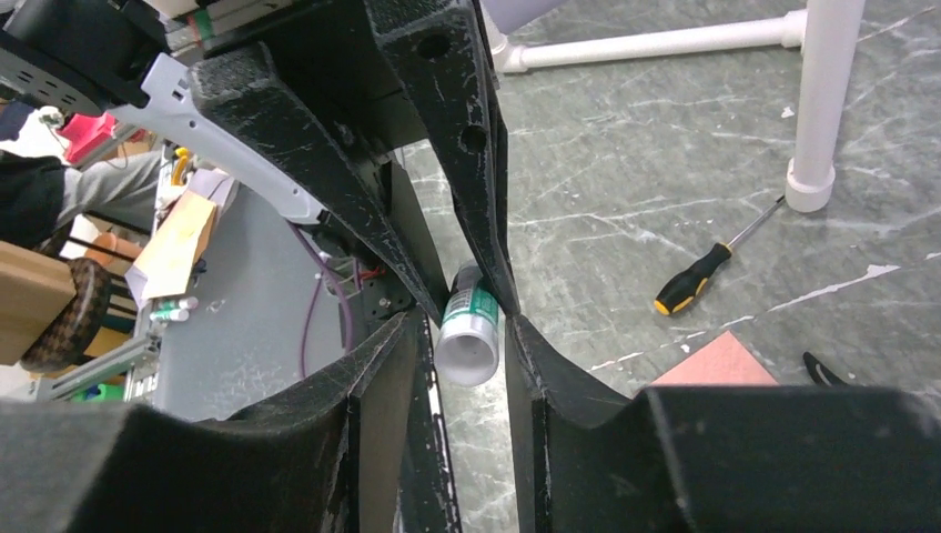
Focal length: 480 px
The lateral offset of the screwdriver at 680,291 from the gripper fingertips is 7.4 inches right.
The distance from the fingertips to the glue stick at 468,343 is 0.3 inches.
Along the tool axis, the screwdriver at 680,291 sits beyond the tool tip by 7.1 inches.
